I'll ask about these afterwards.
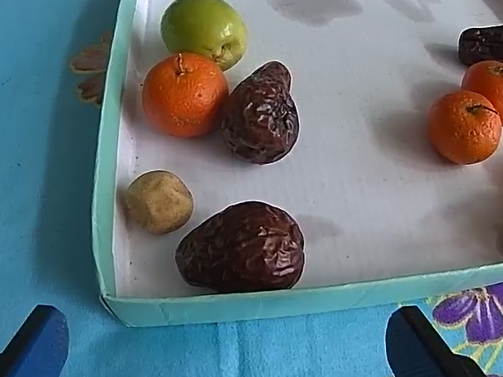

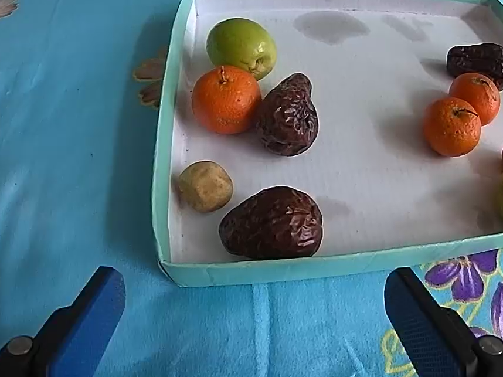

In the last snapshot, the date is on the right.
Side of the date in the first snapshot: right.
